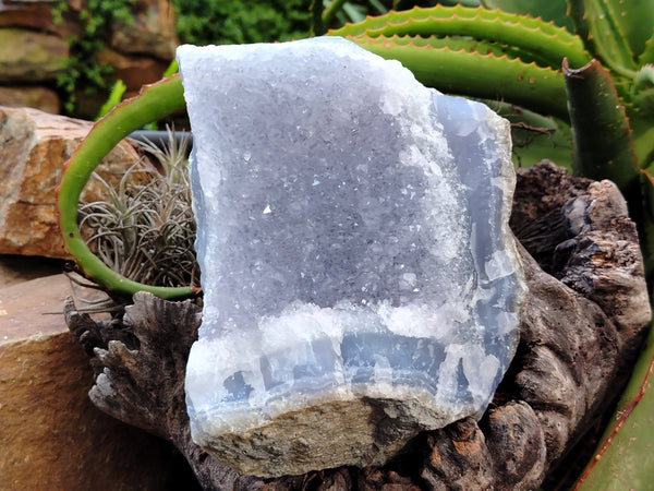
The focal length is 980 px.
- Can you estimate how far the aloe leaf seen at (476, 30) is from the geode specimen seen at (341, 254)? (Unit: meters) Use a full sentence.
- A string stretched from the geode specimen seen at (341, 254) to the aloe leaf seen at (476, 30) would measure 0.229m.
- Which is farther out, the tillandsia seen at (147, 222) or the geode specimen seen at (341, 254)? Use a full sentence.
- Comparing the geode specimen seen at (341, 254) and the tillandsia seen at (147, 222), the more distant object is the tillandsia.
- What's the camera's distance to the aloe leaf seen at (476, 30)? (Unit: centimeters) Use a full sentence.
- Measured from the camera, the aloe leaf seen at (476, 30) is 55.3cm away.
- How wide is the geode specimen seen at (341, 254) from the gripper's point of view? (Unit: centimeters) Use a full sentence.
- Measured across, the geode specimen seen at (341, 254) comes to 12.2cm.
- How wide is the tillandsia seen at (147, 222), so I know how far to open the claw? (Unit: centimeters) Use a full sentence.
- The breadth of the tillandsia seen at (147, 222) is about 8.3cm.
